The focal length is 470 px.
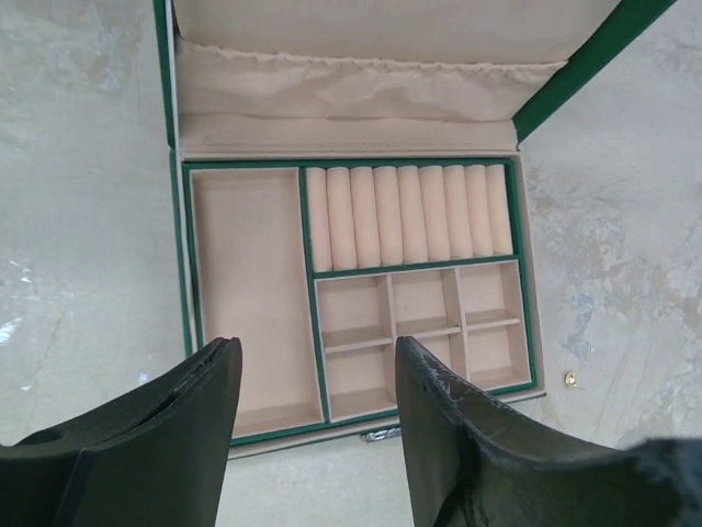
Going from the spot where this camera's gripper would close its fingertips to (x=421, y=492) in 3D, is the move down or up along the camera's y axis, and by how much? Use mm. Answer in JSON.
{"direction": "down", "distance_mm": 24}

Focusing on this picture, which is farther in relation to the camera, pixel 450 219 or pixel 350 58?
pixel 450 219

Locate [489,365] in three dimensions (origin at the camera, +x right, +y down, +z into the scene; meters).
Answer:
(0.095, 0.069, 0.322)

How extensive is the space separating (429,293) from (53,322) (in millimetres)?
234

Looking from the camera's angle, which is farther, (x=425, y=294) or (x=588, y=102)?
(x=588, y=102)

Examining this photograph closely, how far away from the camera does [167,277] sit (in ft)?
0.987

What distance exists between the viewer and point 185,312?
0.819 ft

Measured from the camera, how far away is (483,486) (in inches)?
2.41

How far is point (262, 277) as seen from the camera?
27.9 centimetres

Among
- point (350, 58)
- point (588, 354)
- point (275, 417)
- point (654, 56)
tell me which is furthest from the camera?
point (654, 56)

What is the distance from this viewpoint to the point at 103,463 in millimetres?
60

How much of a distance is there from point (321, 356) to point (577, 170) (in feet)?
0.963

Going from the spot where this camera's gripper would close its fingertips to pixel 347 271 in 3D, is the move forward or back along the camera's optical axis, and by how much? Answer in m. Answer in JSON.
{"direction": "forward", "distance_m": 0.130}

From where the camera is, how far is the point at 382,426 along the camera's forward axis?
275 millimetres

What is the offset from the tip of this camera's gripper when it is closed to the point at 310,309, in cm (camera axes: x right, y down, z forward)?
(-1.2, 0.0, 12.2)

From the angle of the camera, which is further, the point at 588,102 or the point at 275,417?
the point at 588,102

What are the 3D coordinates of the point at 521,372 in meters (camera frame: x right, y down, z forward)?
(0.114, 0.073, 0.317)

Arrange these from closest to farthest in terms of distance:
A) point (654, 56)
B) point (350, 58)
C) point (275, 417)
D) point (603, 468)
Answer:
point (603, 468), point (350, 58), point (275, 417), point (654, 56)

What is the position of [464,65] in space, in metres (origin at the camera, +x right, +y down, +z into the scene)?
(0.062, -0.107, 0.257)

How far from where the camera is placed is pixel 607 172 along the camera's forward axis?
0.427m

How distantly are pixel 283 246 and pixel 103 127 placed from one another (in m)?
0.140

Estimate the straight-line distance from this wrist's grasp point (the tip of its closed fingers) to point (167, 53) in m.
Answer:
0.139

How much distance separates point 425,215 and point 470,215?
0.111ft

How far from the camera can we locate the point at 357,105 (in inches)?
10.60

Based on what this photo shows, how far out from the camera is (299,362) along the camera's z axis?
279 millimetres

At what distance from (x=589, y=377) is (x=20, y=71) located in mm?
475

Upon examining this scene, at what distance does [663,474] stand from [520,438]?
0.040 meters
